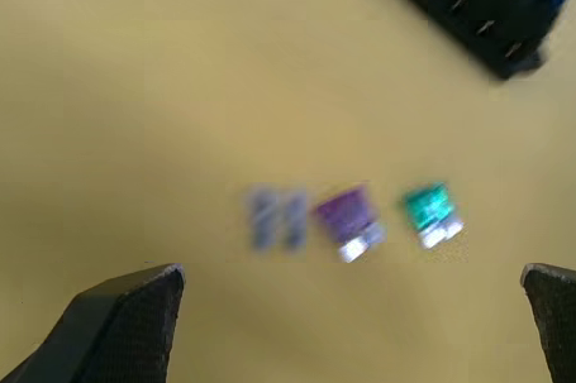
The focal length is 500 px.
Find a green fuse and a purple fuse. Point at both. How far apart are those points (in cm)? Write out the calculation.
Green fuse: at (431, 210), depth ~ 17.0 cm
Purple fuse: at (347, 216), depth ~ 15.5 cm
Gap in the image plane ~ 3.0 cm
Depth gap = 17.0 - 15.5 = 1.5 cm
Distance = sqrt(gap in the image plane**2 + depth gap**2) = sqrt(3.0**2 + 1.5**2) = 3.4 cm
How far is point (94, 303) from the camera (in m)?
0.07
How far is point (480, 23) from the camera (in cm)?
20.9
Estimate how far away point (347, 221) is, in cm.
15.4
